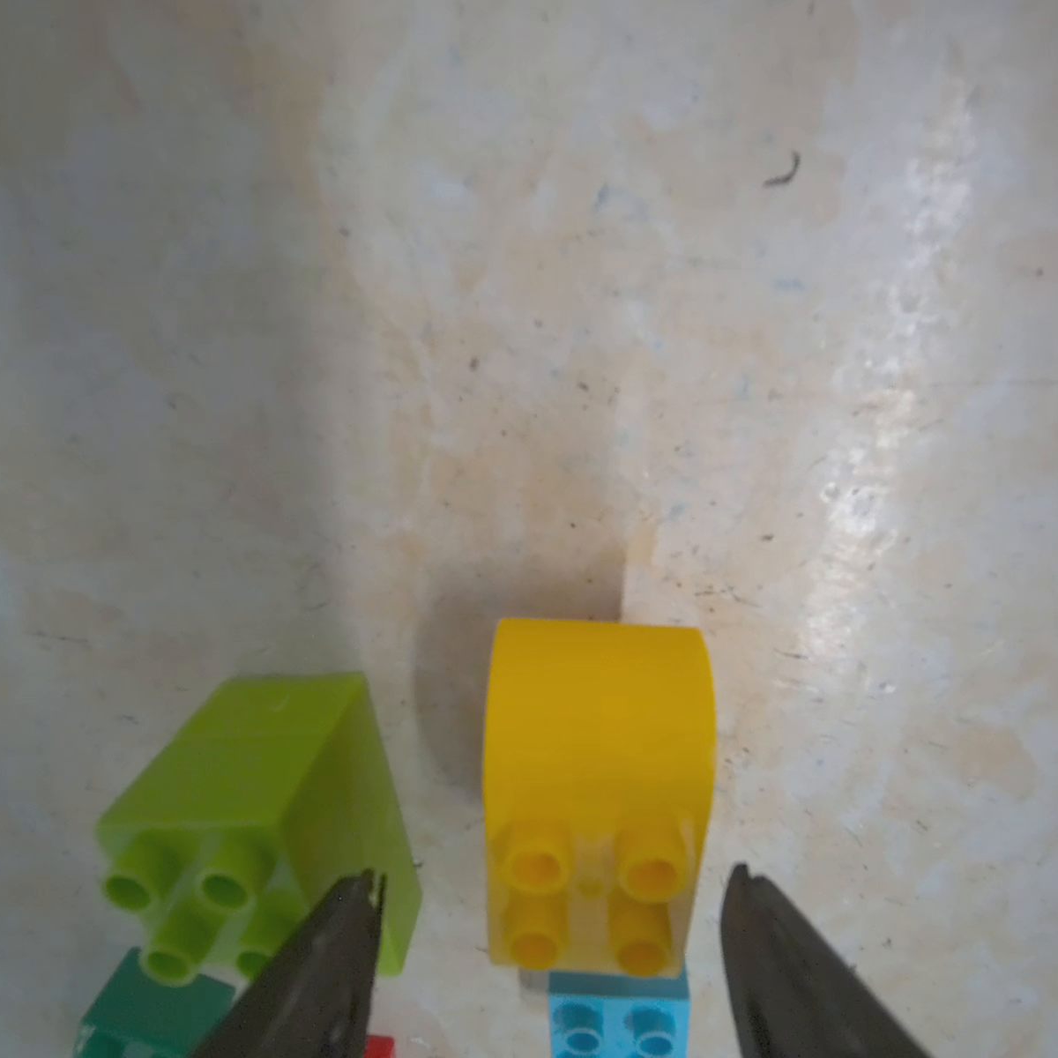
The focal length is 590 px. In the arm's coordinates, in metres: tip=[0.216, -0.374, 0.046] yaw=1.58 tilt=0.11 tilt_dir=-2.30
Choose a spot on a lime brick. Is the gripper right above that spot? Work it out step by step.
Lime brick: pixel (256, 805)
Going straight down, the gripper lands at: (537, 896)
Error right in the image ≈ -0.044 m
Error up in the image ≈ 0.014 m
Image right, in the arm's axes = (cos(yaw), sin(yaw)) = (cos(1.58), sin(1.58)) = (-0.009, 1.000)
Image up, in the arm's axes = (-sin(yaw), cos(yaw)) = (-1.000, -0.009)
Move = error right × image right + error up × image up = -0.044 × (-0.009, 1.000) + 0.014 × (-1.000, -0.009) = (-0.014, -0.044) m
Target = tip + move = (0.216, -0.374) + (-0.014, -0.044) = (0.202, -0.418) m
Distance to move = √((-0.014)² + (-0.044)²) = 0.046 m
Lined up (within 0.02 m)? 0.046 ≥ 0.02, so no
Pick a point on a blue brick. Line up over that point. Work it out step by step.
Blue brick: pixel (616, 1022)
Going straight down, the gripper lands at: (537, 896)
Error right in the image ≈ 0.015 m
Error up in the image ≈ -0.056 m
Image right, in the arm's axes = (cos(yaw), sin(yaw)) = (cos(1.58), sin(1.58)) = (-0.009, 1.000)
Image up, in the arm's axes = (-sin(yaw), cos(yaw)) = (-1.000, -0.009)
Move = error right × image right + error up × image up = 0.015 × (-0.009, 1.000) + (-0.056) × (-1.000, -0.009) = (0.056, 0.016) m
Target = tip + move = (0.216, -0.374) + (0.056, 0.016) = (0.272, -0.358) m
Distance to move = √(0.056² + 0.016²) = 0.058 m
Lined up before the move (within 0.02 m)? 0.058 ≥ 0.02, so no
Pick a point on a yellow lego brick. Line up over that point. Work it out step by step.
Yellow lego brick: pixel (593, 788)
Going straight down, the gripper lands at: (537, 896)
Error right in the image ≈ 0.008 m
Error up in the image ≈ 0.026 m
Image right, in the arm's axes = (cos(yaw), sin(yaw)) = (cos(1.58), sin(1.58)) = (-0.009, 1.000)
Image up, in the arm's axes = (-sin(yaw), cos(yaw)) = (-1.000, -0.009)
Move = error right × image right + error up × image up = 0.008 × (-0.009, 1.000) + 0.026 × (-1.000, -0.009) = (-0.026, 0.008) m
Target = tip + move = (0.216, -0.374) + (-0.026, 0.008) = (0.190, -0.366) m
Distance to move = √((-0.026)² + 0.008²) = 0.027 m
Lined up before the move (within 0.02 m)? 0.027 ≥ 0.02, so no
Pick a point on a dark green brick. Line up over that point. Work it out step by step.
Dark green brick: pixel (146, 1013)
Going straight down, the gripper lands at: (537, 896)
Error right in the image ≈ -0.106 m
Error up in the image ≈ -0.079 m
Image right, in the arm's axes = (cos(yaw), sin(yaw)) = (cos(1.58), sin(1.58)) = (-0.009, 1.000)
Image up, in the arm's axes = (-sin(yaw), cos(yaw)) = (-1.000, -0.009)
Move = error right × image right + error up × image up = -0.106 × (-0.009, 1.000) + (-0.079) × (-1.000, -0.009) = (0.080, -0.105) m
Target = tip + move = (0.216, -0.374) + (0.080, -0.105) = (0.296, -0.479) m
Distance to move = √(0.080² + (-0.105)²) = 0.132 m
Lined up before the move (within 0.02 m)? 0.132 ≥ 0.02, so no
